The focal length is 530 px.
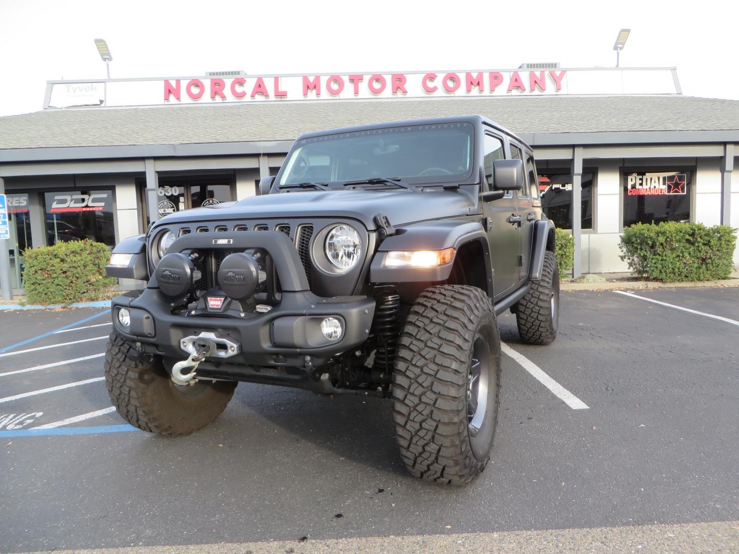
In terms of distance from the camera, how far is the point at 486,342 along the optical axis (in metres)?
2.94

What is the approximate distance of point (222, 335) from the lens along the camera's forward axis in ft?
7.89

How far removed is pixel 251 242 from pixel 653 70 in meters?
17.7

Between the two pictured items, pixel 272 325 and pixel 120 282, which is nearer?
pixel 272 325

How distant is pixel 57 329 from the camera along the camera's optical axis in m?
7.57

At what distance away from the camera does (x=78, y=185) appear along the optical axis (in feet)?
40.8

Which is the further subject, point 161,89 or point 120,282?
point 161,89

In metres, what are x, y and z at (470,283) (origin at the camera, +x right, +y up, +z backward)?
(0.63, -0.04, -3.31)

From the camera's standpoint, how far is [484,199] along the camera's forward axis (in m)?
3.43

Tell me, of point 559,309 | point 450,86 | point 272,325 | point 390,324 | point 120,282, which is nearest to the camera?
point 272,325

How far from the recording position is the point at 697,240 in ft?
33.8

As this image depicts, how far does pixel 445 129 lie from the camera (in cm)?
371

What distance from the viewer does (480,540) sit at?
223 cm

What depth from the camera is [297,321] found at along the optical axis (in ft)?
7.45

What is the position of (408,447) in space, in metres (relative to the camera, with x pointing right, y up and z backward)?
(0.18, -0.80, -2.49)

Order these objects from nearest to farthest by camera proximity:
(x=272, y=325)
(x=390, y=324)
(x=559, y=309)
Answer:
(x=272, y=325), (x=390, y=324), (x=559, y=309)

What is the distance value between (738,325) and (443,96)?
11514 millimetres

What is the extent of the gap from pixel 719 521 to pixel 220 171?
11913 millimetres

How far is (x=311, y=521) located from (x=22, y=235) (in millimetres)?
13283

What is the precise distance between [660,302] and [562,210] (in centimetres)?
519

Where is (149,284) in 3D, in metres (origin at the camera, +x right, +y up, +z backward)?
(-1.11, -0.04, -2.67)

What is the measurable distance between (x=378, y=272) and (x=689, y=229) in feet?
33.3

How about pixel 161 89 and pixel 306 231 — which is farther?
pixel 161 89
